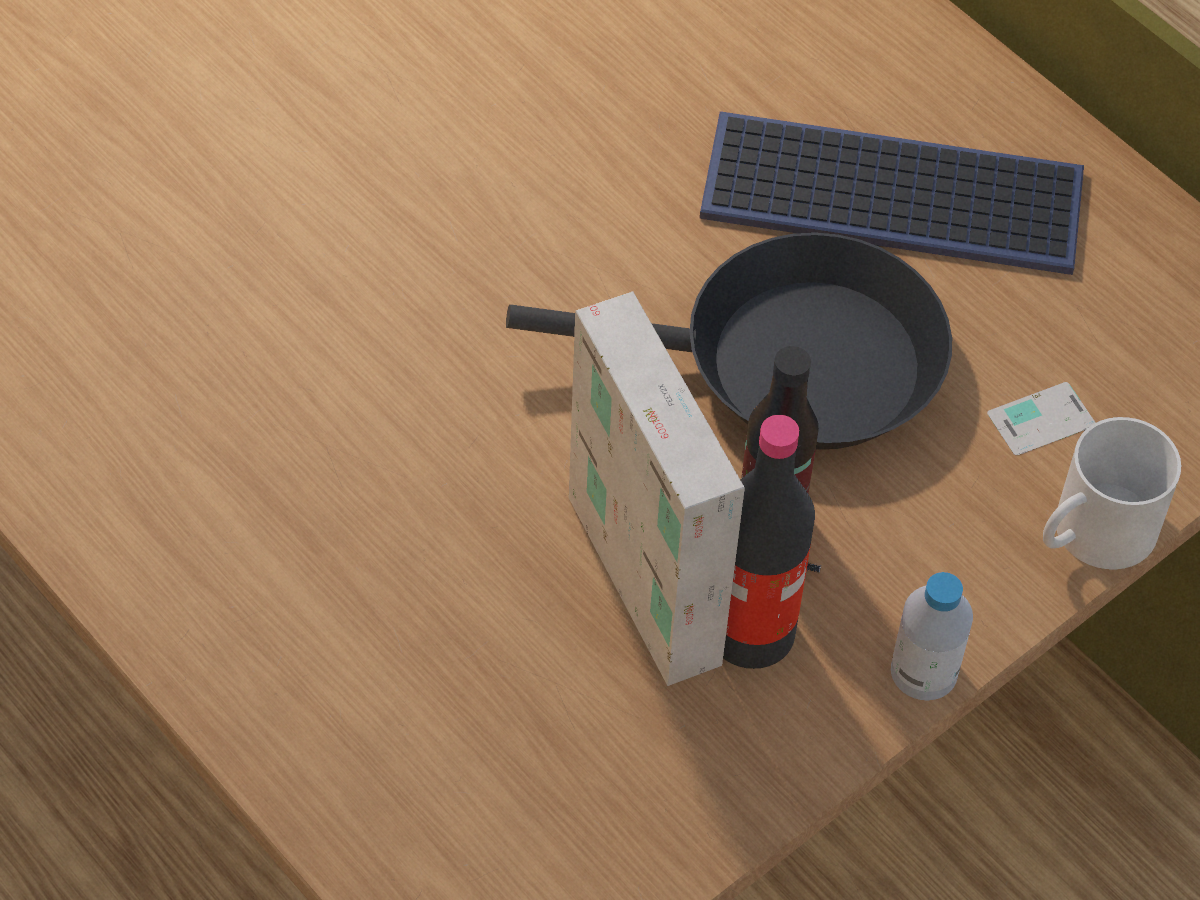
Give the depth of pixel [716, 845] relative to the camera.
2.31m
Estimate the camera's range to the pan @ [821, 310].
2.63m
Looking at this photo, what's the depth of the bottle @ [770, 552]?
2.25m
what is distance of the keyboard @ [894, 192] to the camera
2.70m
